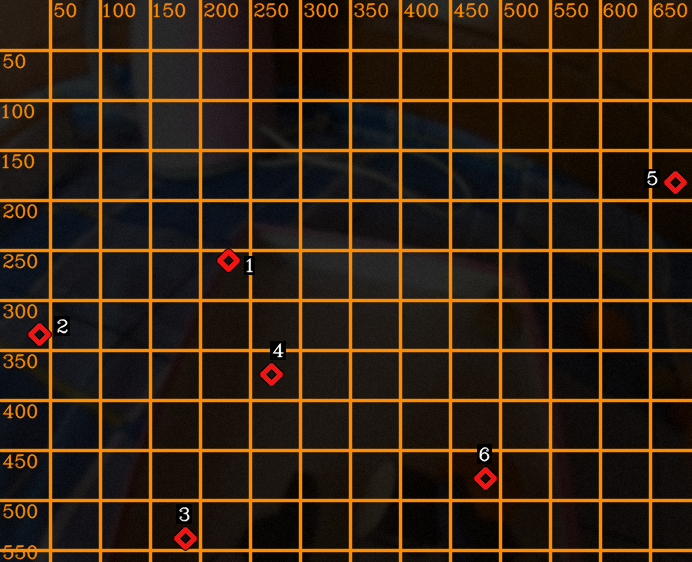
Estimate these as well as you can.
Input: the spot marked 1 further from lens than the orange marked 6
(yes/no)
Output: Yes.
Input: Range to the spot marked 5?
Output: Approximately 39.5 centimeters.
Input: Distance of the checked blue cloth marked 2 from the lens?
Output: Approximately 23.3 centimeters.
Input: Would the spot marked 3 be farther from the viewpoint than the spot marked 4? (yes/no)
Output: No.
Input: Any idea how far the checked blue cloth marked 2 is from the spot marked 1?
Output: Approximately 14.8 centimeters.
